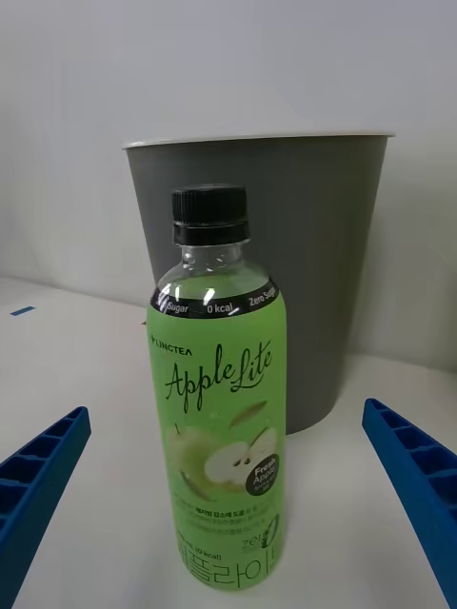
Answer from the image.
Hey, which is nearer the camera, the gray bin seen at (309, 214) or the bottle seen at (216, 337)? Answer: The bottle
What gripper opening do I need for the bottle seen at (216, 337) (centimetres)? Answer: Approx. 5.8 centimetres
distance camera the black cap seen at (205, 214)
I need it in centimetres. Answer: Approx. 13.9 centimetres
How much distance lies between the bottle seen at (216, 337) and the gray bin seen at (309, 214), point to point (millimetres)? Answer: Approx. 126 millimetres
